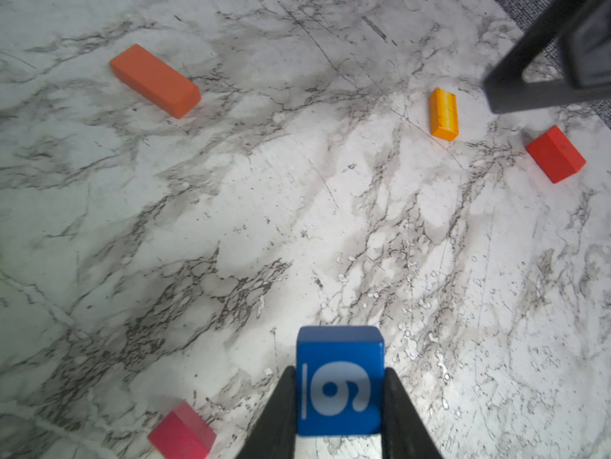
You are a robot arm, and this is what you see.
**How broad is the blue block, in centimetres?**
The blue block is roughly 2.8 cm across.

